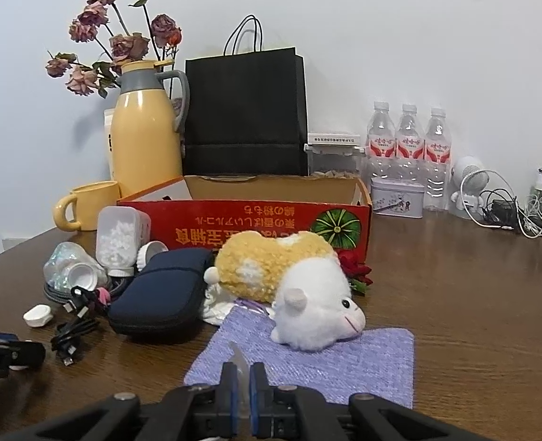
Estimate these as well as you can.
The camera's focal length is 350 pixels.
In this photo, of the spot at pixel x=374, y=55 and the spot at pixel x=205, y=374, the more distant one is the spot at pixel x=374, y=55.
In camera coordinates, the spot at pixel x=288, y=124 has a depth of 69.1cm.
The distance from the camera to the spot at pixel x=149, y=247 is 36.1cm.
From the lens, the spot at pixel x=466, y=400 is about 18.4cm away.
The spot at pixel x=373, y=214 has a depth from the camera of 66.0cm.
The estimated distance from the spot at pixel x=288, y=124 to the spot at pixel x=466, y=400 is 59.9cm.
